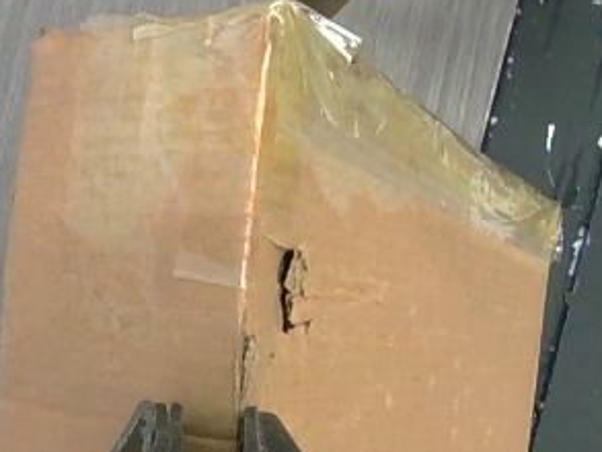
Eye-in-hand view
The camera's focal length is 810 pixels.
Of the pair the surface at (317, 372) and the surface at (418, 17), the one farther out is the surface at (418, 17).
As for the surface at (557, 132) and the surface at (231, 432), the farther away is the surface at (557, 132).
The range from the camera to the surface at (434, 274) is 9.2 in.
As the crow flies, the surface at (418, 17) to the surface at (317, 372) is 11.0 in.
